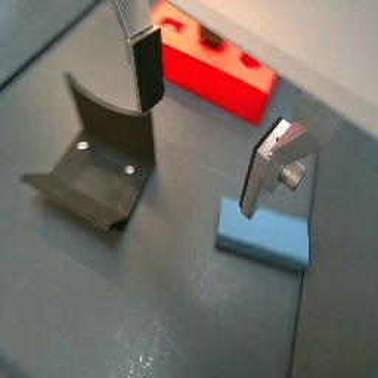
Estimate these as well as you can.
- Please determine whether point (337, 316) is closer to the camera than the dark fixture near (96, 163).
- yes
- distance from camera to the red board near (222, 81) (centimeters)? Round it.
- approximately 35 cm
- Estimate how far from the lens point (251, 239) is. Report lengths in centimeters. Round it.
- approximately 25 cm
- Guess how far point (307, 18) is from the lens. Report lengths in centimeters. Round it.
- approximately 6 cm
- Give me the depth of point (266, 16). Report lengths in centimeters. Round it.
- approximately 7 cm
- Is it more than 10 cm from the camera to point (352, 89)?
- no
